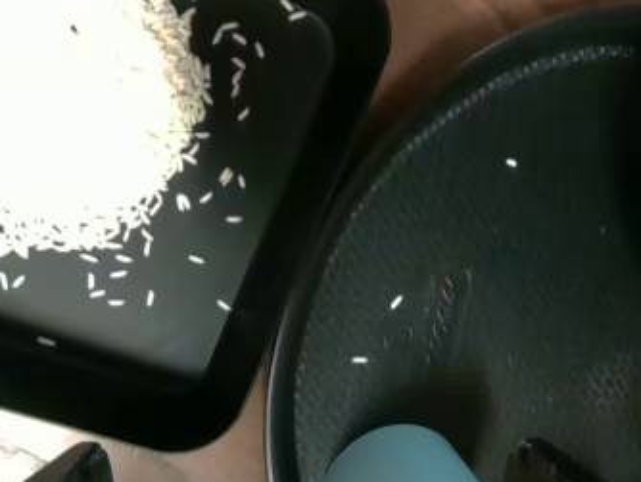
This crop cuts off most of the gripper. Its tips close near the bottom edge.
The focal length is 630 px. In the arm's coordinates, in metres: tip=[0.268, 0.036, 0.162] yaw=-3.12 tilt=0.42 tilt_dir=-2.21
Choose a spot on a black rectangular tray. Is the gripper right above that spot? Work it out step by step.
Black rectangular tray: at (142, 377)
Where the gripper would land: (201, 282)
Error right in the image ≈ -0.025 m
Error up in the image ≈ -0.039 m
Image right, in the arm's axes = (cos(yaw), sin(yaw)) = (cos(-3.12), sin(-3.12)) = (-1.000, -0.022)
Image up, in the arm's axes = (-sin(yaw), cos(yaw)) = (0.022, -1.000)
Move = error right · image right + error up · image up = -0.025 · (-1.000, -0.022) + (-0.039) · (0.022, -1.000) = (0.024, 0.040) m
Goal = tip + move = (0.268, 0.036) + (0.024, 0.040) = (0.292, 0.076) m
Length of the move = √(0.024² + 0.040²) = 0.047 m
Lined up (within 0.02 m)? 0.047 ≥ 0.02, so no
